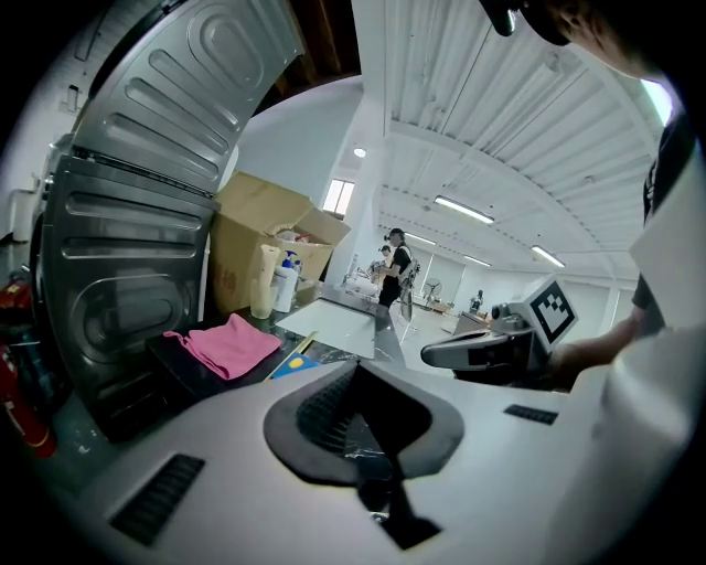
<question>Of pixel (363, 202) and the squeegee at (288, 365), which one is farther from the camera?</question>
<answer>pixel (363, 202)</answer>
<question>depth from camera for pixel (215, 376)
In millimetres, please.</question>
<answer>around 191 millimetres</answer>
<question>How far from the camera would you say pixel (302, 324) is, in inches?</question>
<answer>around 19 inches</answer>
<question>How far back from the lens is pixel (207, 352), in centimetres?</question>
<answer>around 22 centimetres</answer>
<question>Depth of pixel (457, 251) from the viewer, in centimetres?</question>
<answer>around 392 centimetres</answer>
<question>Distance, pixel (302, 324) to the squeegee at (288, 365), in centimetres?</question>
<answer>around 23 centimetres</answer>
